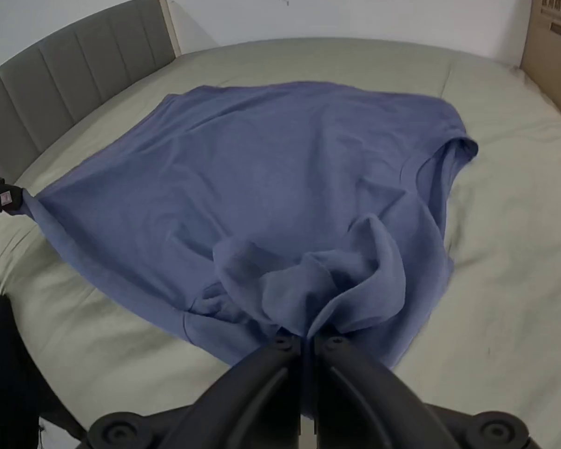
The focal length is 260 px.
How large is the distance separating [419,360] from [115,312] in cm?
26.1

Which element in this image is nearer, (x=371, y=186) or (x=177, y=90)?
(x=371, y=186)

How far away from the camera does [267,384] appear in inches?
2.77

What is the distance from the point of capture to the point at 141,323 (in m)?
0.201

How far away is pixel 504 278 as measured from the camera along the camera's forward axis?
0.173 meters

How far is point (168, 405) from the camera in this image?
0.156 meters

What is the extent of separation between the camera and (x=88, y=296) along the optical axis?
0.229 m

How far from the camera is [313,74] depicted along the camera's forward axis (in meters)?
0.525

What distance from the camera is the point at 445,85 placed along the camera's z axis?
1.429 feet

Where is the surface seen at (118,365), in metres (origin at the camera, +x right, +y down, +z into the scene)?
(-0.142, 0.120, 0.180)

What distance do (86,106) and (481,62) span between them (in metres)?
1.355

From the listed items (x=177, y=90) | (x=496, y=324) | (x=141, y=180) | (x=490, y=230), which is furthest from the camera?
(x=177, y=90)

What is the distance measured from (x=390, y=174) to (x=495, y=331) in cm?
17.1

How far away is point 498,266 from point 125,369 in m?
0.338

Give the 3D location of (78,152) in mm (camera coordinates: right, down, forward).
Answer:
(-494, -168, 507)

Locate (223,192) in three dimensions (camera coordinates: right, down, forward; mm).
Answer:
(-58, -32, 265)

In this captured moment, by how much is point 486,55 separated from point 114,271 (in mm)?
1174

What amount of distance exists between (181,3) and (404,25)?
0.972 meters

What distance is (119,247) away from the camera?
0.822ft

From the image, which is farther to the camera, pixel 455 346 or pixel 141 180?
pixel 141 180

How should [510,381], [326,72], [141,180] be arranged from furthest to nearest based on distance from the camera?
[326,72] → [141,180] → [510,381]

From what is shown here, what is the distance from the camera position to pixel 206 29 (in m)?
0.959
